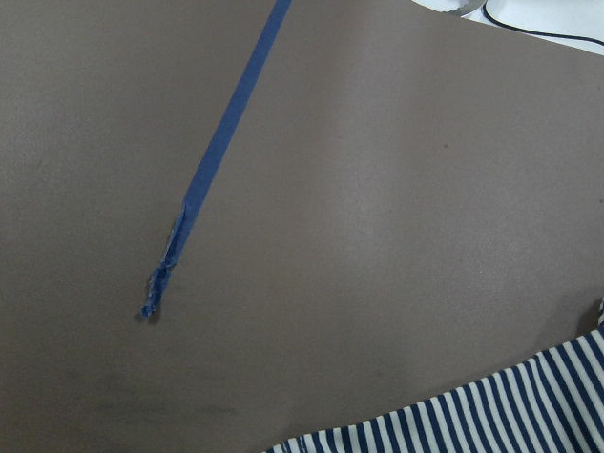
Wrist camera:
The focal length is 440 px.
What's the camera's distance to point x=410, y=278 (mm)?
Roughly 214 mm
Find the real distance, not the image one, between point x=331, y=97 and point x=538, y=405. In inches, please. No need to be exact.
Roughly 8 in
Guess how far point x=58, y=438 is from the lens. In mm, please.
Roughly 171 mm
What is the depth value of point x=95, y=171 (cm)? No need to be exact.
Roughly 23 cm
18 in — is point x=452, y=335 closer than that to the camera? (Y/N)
Y
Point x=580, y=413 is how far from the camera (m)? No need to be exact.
Roughly 0.19 m
